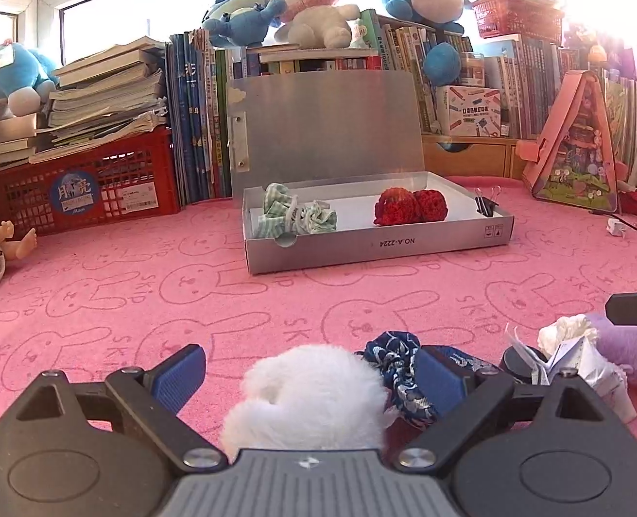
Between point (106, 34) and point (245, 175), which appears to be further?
point (106, 34)

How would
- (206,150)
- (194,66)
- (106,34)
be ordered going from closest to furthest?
(194,66)
(206,150)
(106,34)

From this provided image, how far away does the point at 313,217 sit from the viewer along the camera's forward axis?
0.385 meters

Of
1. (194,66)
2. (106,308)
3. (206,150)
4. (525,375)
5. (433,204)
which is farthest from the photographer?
(206,150)

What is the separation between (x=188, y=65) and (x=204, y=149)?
0.142 m

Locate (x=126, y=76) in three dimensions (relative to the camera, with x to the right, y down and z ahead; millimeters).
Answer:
(-295, -283, 453)

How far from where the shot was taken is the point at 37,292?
322 millimetres

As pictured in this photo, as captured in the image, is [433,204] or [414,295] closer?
[414,295]

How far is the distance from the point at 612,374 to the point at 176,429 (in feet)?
0.542

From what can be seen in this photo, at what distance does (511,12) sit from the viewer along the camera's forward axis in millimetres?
553

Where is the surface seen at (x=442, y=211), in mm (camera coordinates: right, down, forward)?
(151, -57, 421)

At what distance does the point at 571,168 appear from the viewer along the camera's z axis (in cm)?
50.8

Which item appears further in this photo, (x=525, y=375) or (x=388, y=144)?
(x=388, y=144)

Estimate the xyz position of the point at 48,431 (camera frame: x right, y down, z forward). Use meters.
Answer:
(-0.057, 0.036, 0.054)

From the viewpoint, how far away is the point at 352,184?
55.0 cm

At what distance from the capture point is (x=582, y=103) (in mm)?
453

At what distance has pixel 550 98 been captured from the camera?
63.2 centimetres

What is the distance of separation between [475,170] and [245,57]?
1.509ft

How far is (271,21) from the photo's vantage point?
535 millimetres

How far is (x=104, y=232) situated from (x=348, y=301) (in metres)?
0.424

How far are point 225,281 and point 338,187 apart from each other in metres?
0.277

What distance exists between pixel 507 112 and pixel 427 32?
0.728 ft

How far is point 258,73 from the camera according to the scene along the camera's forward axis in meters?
0.542
